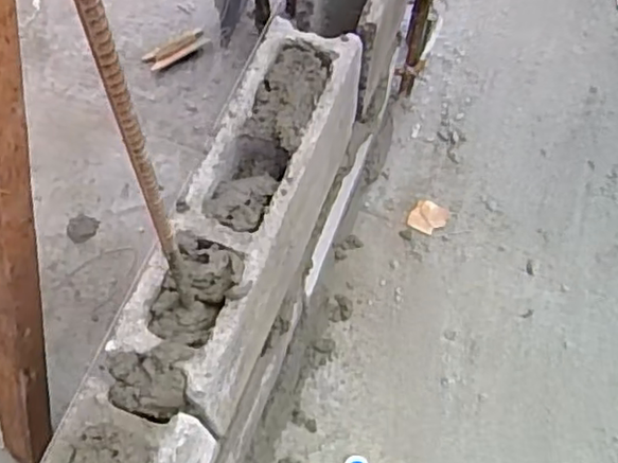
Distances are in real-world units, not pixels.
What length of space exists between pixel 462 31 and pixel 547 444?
738 millimetres

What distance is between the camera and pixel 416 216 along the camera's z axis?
1.123 m

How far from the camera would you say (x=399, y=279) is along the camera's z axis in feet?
3.545

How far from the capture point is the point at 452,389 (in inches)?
39.53

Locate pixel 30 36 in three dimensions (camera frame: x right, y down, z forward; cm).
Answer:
(-53.3, -37.3, 130.4)

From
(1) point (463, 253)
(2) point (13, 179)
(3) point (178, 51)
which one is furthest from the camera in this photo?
(3) point (178, 51)

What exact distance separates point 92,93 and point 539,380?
0.894 meters

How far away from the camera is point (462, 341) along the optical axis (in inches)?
40.81

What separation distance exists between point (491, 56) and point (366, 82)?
1.764 ft

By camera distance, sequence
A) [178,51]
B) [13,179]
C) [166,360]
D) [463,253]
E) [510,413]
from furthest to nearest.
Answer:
1. [178,51]
2. [463,253]
3. [510,413]
4. [13,179]
5. [166,360]

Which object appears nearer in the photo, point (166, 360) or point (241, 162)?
point (166, 360)

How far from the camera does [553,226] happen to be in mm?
1117

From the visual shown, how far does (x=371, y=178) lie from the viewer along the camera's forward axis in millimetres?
1139

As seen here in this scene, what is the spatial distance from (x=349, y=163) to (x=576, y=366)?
18.48 inches

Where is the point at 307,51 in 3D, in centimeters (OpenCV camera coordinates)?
(-0.1, -17.7, 67.9)

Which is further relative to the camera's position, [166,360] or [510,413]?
[510,413]

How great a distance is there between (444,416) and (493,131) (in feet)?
1.631

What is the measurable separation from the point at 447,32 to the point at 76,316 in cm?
81.8

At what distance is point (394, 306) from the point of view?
1.064 metres

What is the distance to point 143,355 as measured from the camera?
21.39 inches

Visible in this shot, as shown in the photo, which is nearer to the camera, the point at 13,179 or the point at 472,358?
the point at 13,179

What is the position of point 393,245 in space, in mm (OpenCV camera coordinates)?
(136, 22, 1104)

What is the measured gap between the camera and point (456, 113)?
1.207m
